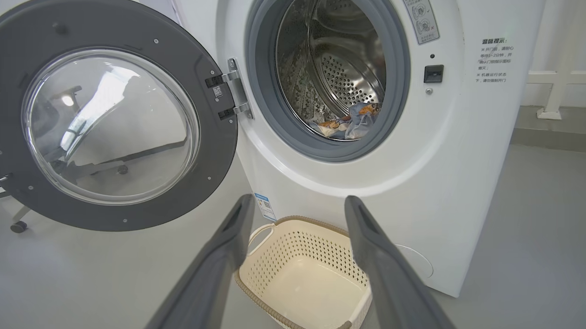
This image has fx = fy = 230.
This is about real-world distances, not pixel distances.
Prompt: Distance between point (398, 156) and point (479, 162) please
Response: approximately 11.0 cm

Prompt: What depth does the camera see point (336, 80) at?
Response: approximately 65.7 cm

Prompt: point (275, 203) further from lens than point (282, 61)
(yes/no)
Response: yes

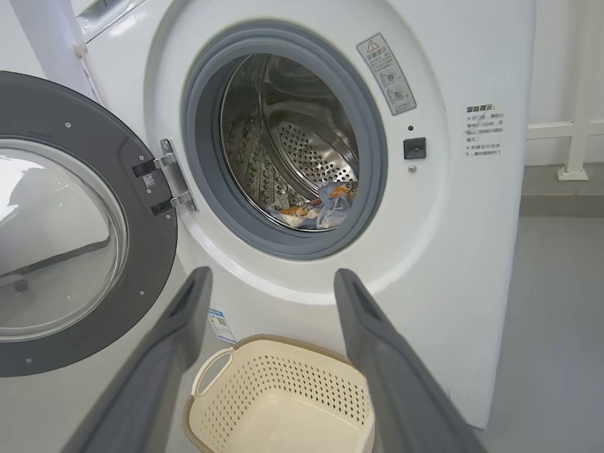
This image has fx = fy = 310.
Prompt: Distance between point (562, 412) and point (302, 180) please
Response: approximately 58.6 cm

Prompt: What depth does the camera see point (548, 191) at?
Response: approximately 92.8 cm

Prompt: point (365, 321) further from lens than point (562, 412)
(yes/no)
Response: no

